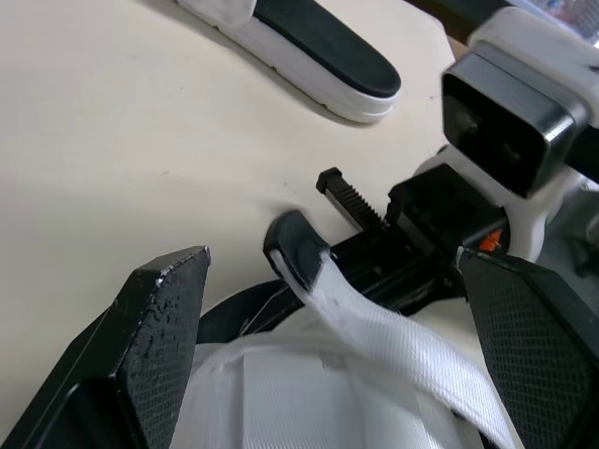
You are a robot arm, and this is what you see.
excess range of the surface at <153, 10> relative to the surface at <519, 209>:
0.127 m
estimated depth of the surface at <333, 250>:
0.170 m
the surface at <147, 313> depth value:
0.067 m
